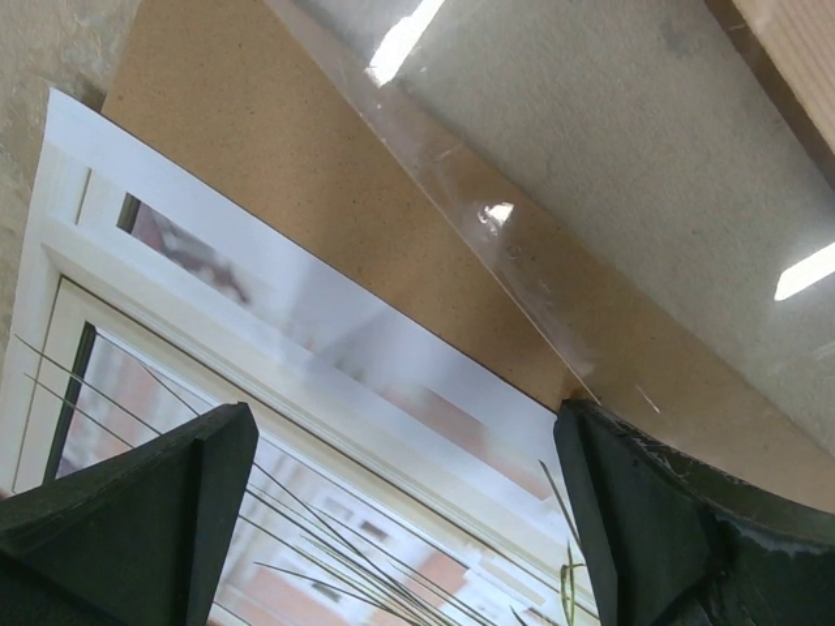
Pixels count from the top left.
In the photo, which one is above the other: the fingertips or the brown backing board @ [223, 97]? The brown backing board @ [223, 97]
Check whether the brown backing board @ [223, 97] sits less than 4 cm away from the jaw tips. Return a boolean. False
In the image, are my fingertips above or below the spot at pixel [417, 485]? Above
